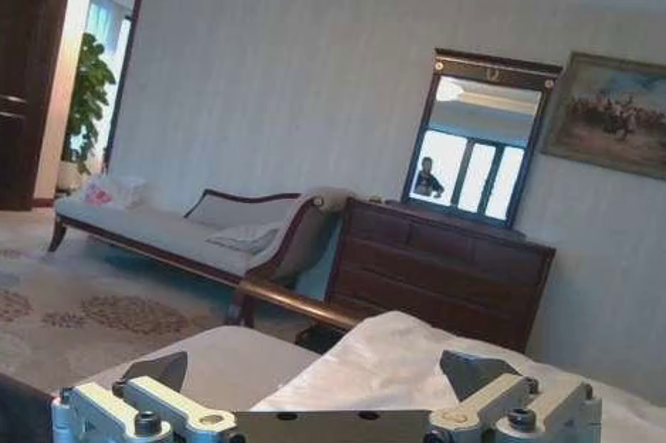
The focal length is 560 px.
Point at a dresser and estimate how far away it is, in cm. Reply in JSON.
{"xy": [469, 277], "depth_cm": 406.0}
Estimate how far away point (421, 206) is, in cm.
473.3
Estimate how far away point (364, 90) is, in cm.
485.6
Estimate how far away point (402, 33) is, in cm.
473.2
